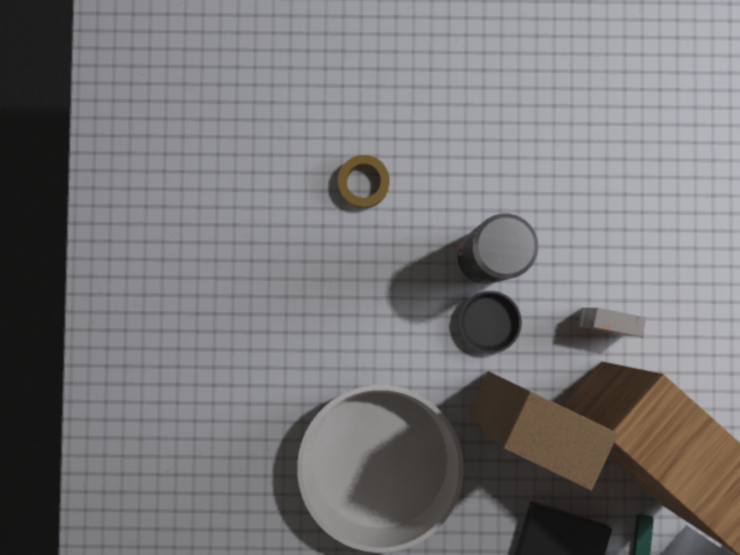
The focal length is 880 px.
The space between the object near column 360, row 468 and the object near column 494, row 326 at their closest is 6 cm.
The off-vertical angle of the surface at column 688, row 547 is 0 degrees.
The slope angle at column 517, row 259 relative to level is 0 degrees.
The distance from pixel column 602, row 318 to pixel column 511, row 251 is 13 cm.
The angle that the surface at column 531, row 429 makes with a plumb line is 90 degrees.
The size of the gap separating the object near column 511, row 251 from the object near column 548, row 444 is 8 cm.
